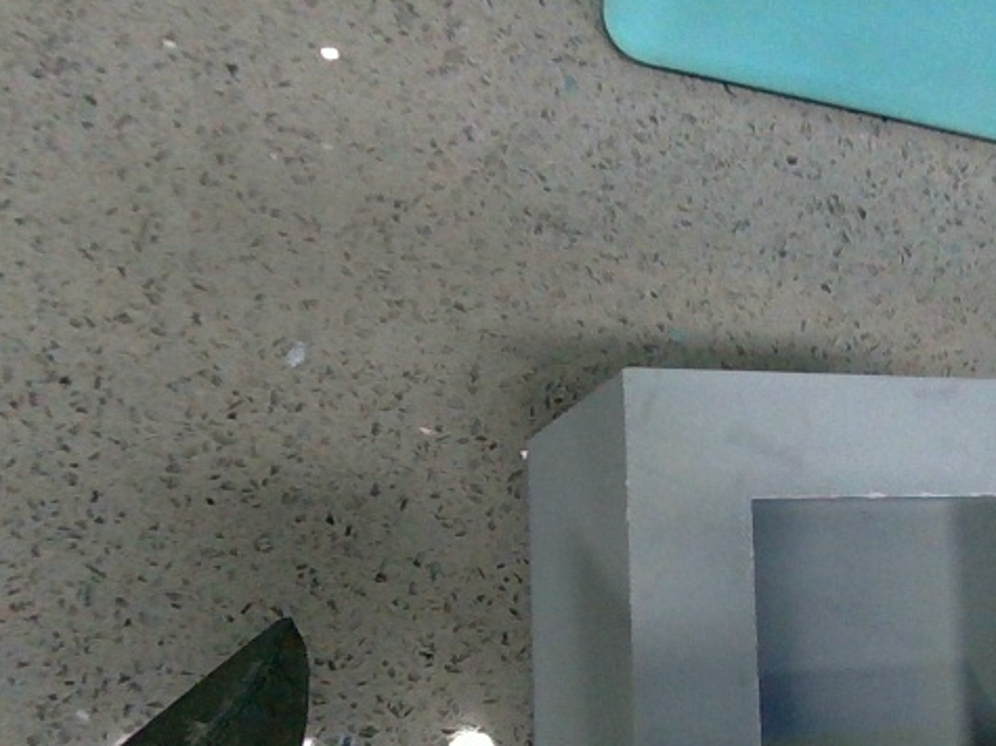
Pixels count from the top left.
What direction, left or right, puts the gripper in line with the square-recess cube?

right

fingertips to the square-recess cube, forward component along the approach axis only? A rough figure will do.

4 centimeters

